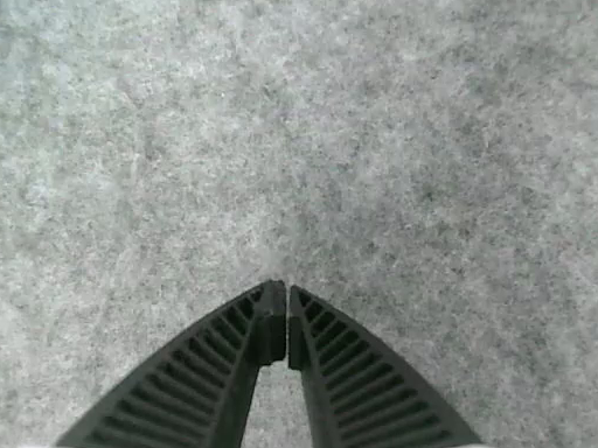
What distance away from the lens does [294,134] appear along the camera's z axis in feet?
0.663

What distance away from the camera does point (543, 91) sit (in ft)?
0.626

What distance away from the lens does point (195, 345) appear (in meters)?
0.108

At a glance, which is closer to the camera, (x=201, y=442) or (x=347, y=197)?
(x=201, y=442)

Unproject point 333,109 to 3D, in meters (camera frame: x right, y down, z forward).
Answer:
(0.013, -0.044, 0.201)

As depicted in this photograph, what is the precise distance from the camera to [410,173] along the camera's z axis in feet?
0.645

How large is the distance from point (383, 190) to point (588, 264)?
7.6 cm

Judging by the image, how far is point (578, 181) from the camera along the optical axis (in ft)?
0.621

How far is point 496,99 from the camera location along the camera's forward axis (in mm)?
193

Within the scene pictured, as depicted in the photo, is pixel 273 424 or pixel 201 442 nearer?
pixel 201 442

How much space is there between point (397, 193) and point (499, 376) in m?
0.075

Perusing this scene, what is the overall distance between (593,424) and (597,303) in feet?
0.136

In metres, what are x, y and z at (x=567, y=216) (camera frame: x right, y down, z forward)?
(0.096, -0.003, 0.190)

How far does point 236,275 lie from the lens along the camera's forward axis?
8.05 inches

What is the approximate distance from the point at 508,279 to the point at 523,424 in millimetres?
51

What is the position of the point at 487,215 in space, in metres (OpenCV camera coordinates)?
(0.069, -0.003, 0.193)

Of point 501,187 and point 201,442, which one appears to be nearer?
point 201,442

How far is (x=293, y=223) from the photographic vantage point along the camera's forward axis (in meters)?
0.202

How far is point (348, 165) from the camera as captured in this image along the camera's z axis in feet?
0.655

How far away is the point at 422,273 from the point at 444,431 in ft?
0.375

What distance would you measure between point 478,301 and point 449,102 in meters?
0.074
